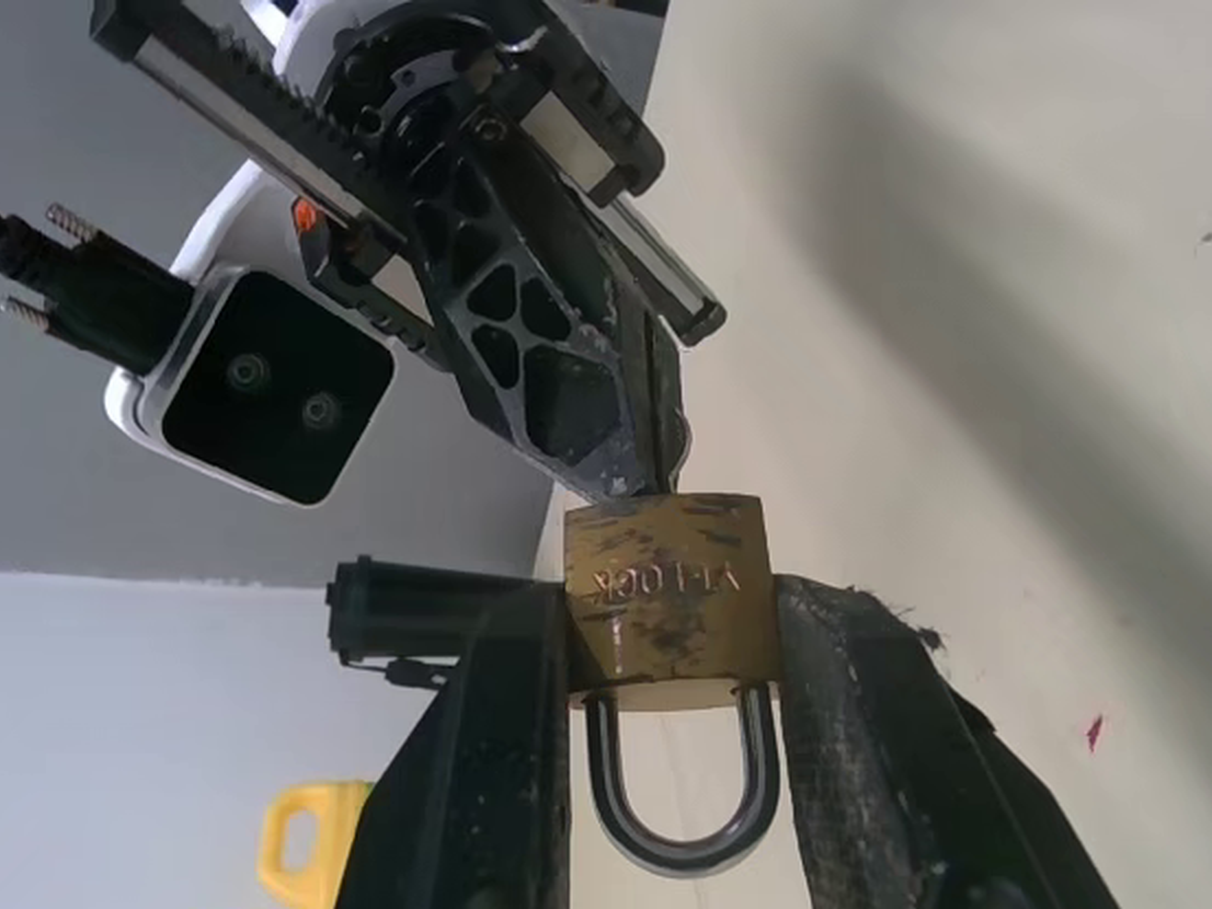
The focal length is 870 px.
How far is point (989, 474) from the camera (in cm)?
20.6
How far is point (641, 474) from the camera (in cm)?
11.1
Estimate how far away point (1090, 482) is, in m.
0.177
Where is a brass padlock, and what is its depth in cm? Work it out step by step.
Location: (671, 590)
Opposite edges: (667, 495), (684, 874)
Size in the image = √((684 - 667)² + (874 - 495)²) = 379 px
Physical size ≈ 4.3 cm
Distance from the camera = focal length × physical size / size in the image = 870 × 4.3 / 379 = 9.9 cm
